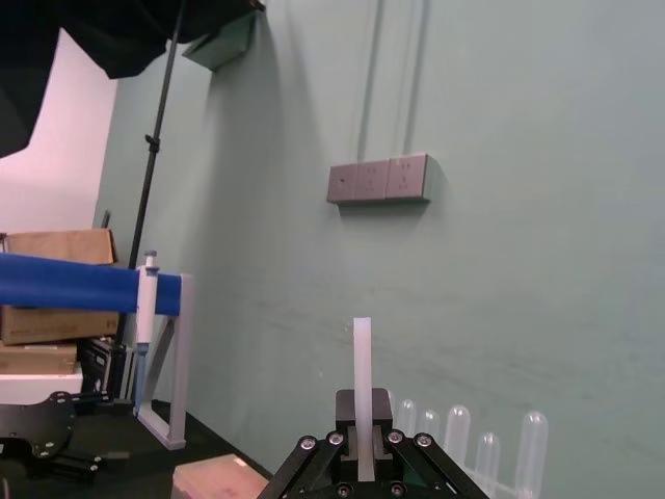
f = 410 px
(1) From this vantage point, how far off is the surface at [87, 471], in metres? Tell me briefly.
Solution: Seen from the camera, the surface at [87, 471] lies at a depth of 0.362 metres.
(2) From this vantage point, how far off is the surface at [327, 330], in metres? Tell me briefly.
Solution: Seen from the camera, the surface at [327, 330] lies at a depth of 0.950 metres.
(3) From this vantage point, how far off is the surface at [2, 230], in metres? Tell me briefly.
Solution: Seen from the camera, the surface at [2, 230] lies at a depth of 2.165 metres.
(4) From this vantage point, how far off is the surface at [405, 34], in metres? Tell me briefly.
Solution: Seen from the camera, the surface at [405, 34] lies at a depth of 0.909 metres.
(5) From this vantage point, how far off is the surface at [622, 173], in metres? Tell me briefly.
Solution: Seen from the camera, the surface at [622, 173] lies at a depth of 0.583 metres.
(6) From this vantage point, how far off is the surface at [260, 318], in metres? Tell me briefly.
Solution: Seen from the camera, the surface at [260, 318] lies at a depth of 1.137 metres.
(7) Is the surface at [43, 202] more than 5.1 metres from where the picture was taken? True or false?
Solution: False
